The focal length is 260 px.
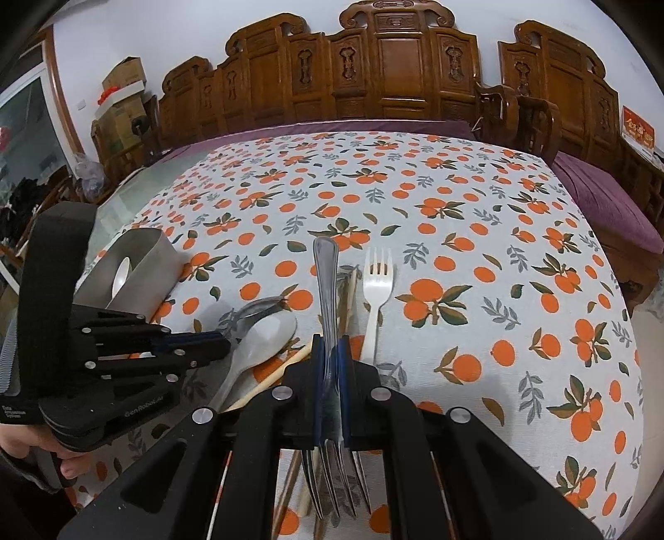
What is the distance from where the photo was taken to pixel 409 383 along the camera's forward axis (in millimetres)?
153

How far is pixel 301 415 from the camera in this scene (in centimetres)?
7.3

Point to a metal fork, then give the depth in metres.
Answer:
[326, 278], 0.170 metres

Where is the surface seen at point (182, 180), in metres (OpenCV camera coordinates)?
(-0.356, -0.239, 0.508)

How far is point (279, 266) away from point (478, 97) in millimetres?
1077

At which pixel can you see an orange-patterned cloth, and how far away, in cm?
(477,258), 21.5 cm

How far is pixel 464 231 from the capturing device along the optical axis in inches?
9.52

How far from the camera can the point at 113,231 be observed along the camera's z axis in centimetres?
43.4

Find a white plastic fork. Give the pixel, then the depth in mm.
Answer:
(375, 286), 209 mm

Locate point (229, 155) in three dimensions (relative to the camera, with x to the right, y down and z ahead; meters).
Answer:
(-0.253, -0.313, 0.553)

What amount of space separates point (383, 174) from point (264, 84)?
1213 mm

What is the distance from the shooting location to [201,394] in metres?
0.166

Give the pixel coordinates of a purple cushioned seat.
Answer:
(606, 207)

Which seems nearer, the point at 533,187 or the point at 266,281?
the point at 266,281

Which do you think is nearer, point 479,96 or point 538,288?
point 538,288

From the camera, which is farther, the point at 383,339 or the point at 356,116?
the point at 356,116

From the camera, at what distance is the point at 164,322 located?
220mm

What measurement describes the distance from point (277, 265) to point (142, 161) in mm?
1971

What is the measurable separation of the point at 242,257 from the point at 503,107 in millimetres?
653

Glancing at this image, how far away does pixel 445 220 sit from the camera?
0.845 ft

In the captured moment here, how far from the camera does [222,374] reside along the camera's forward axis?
0.577 feet
